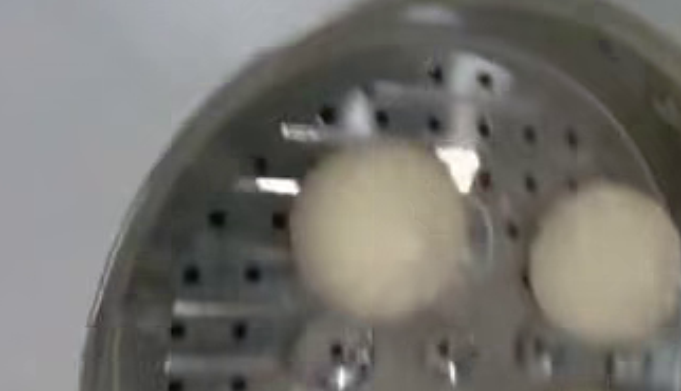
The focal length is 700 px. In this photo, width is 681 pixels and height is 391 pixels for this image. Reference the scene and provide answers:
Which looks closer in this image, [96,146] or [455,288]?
[455,288]

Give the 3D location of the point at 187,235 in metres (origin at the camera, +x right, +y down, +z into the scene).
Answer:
(-0.060, 0.017, 0.289)

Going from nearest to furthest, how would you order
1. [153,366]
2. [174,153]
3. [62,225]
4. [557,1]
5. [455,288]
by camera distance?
1. [174,153]
2. [557,1]
3. [153,366]
4. [455,288]
5. [62,225]

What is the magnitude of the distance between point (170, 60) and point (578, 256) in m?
0.265

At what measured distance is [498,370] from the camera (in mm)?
325

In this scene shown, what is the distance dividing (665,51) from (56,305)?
0.347 metres

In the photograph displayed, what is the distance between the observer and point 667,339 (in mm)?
340

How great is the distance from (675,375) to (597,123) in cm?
13.8

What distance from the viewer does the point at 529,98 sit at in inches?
12.82

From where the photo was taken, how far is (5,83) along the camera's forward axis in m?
0.416

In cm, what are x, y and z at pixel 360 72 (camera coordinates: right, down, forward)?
(1.0, -5.2, 30.5)

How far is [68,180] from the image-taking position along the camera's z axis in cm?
42.1

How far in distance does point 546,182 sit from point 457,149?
0.162 ft

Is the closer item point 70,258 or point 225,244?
point 225,244

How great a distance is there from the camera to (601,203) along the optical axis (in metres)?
0.309

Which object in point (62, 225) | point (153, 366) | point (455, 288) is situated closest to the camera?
point (153, 366)

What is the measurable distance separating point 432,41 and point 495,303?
12.4cm

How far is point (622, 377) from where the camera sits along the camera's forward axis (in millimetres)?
339

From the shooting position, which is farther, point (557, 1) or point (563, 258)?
point (563, 258)

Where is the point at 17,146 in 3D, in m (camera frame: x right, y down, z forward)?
(-0.175, -0.025, 0.416)

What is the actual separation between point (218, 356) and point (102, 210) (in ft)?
0.550

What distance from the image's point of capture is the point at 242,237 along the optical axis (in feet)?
0.970

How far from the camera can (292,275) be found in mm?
301
